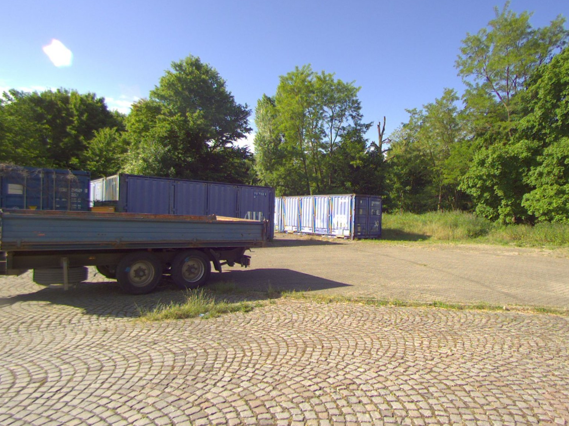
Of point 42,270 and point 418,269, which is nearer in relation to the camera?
point 42,270

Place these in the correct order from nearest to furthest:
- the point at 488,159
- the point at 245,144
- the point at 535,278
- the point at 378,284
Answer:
the point at 378,284
the point at 535,278
the point at 488,159
the point at 245,144

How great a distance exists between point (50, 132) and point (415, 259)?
5712 cm

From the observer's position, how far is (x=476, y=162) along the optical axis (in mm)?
30849

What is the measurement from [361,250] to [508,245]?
26.6 ft

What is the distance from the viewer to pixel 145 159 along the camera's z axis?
93.0 ft

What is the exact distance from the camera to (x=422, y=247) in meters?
15.8

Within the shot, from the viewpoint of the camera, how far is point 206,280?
25.6 ft

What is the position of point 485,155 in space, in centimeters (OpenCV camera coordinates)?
(1589, -436, 2897)

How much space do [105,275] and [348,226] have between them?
15623 millimetres

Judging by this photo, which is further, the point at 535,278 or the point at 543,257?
the point at 543,257

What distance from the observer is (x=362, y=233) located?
72.8ft

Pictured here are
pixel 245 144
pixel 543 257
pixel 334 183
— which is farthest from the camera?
pixel 334 183

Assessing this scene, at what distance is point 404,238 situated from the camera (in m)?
20.5

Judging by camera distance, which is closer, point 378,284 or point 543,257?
point 378,284

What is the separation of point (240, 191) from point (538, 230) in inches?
642

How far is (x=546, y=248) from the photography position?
16.6 metres

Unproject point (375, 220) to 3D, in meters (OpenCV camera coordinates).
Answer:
(5.65, 0.45, 22.98)

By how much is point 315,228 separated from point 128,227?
59.7 feet

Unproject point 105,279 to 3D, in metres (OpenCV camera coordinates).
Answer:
(-3.62, 1.31, 7.70)

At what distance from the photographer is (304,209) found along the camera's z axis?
25.2m

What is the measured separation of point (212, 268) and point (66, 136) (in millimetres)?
51827

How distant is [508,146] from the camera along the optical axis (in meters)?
28.3
